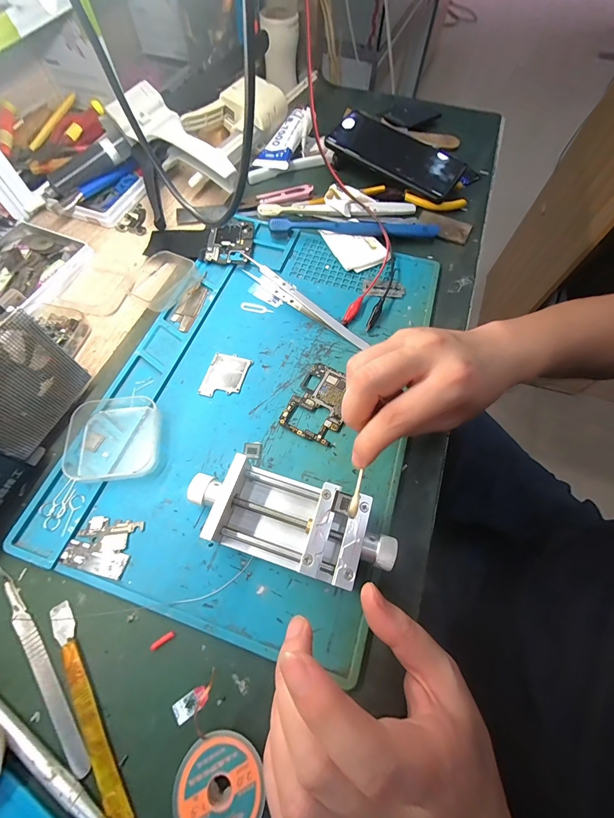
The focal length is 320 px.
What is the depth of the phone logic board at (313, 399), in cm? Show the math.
Opposite edges: (337, 371), (302, 438)
True span across the line of sight: about 6.4 cm
Apparent span = sqrt((337 - 302)^2 + (438 - 371)^2) = 76 px
Distance = focal length * true span / apparent span = 320 * 6.4 / 76 = 26.9 cm
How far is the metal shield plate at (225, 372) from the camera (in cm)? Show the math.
Opposite edges: (229, 354), (210, 397)
True span across the line of sight: about 4.1 cm
Apparent span = sqrt((229 - 210)^2 + (397 - 354)^2) = 47 px
Distance = focal length * true span / apparent span = 320 * 4.1 / 47 = 27.9 cm
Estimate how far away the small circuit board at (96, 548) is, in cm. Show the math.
Opposite edges: (128, 520), (100, 577)
True span across the line of sight: about 4.4 cm
Apparent span = sqrt((128 - 100)^2 + (577 - 520)^2) = 64 px
Distance = focal length * true span / apparent span = 320 * 4.4 / 64 = 22.0 cm
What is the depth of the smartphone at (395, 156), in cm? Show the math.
Opposite edges: (337, 125), (456, 186)
True span across the line of sight: about 16.7 cm
Apparent span = sqrt((456 - 337)^2 + (186 - 125)^2) = 134 px
Distance = focal length * true span / apparent span = 320 * 16.7 / 134 = 39.9 cm
